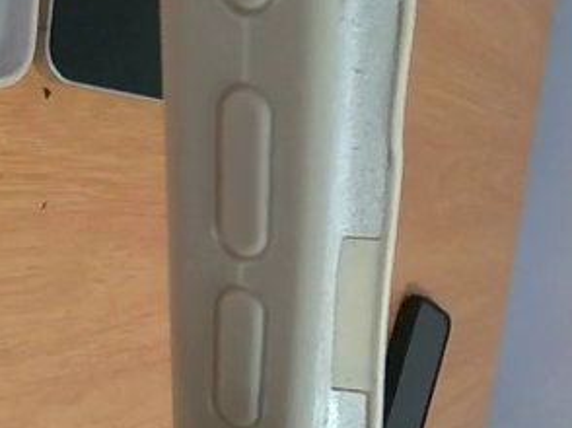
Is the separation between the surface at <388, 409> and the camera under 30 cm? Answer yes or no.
No.
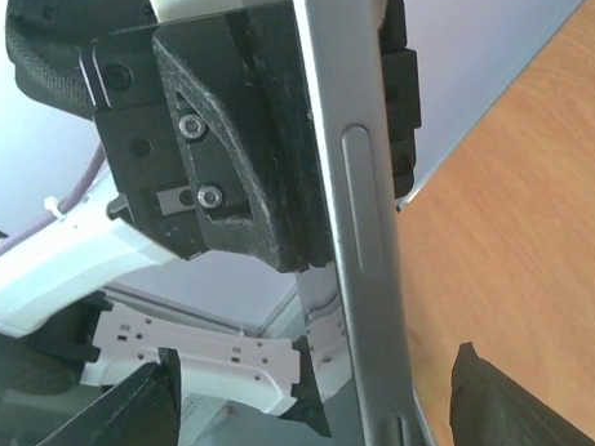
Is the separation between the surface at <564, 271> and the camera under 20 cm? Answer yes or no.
No.
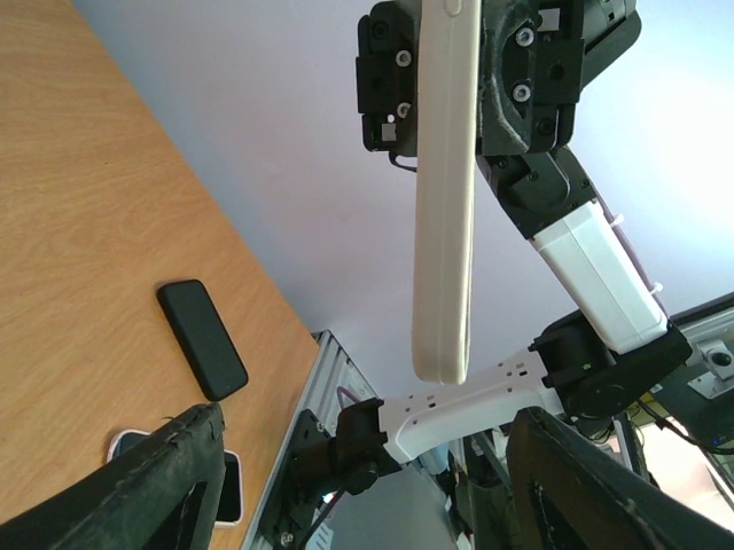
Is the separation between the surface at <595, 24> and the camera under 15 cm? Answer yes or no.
No.
